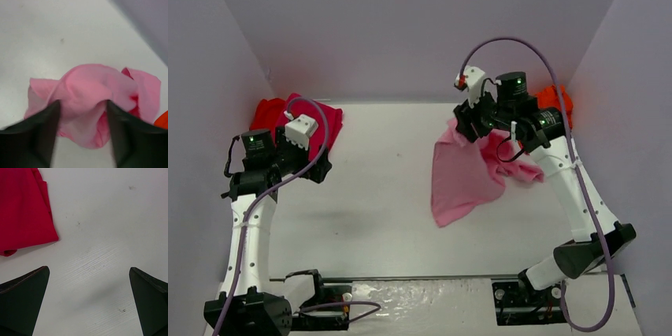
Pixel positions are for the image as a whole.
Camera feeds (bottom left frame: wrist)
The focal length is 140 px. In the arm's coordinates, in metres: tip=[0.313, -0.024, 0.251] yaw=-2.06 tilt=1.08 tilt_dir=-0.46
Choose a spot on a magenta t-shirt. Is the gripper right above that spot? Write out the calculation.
Magenta t-shirt: pixel (15, 207)
Going straight down, the gripper lands at: (97, 276)
Error right in the picture: about -0.204 m
Error up in the picture: about 0.169 m
Picture right, in the arm's axes = (cos(yaw), sin(yaw)) = (cos(-2.06), sin(-2.06)) = (-0.470, -0.883)
Picture up, in the arm's axes = (-sin(yaw), cos(yaw)) = (0.883, -0.470)
Move = error right * picture right + error up * picture up = -0.204 * (-0.470, -0.883) + 0.169 * (0.883, -0.470) = (0.245, 0.101) m
Goal = tip + move = (0.313, -0.024) + (0.245, 0.101) = (0.558, 0.077) m
Distance to move = sqrt(0.245^2 + 0.101^2) = 0.265 m
Lined up (within 0.02 m)? 0.265 >= 0.02, so no
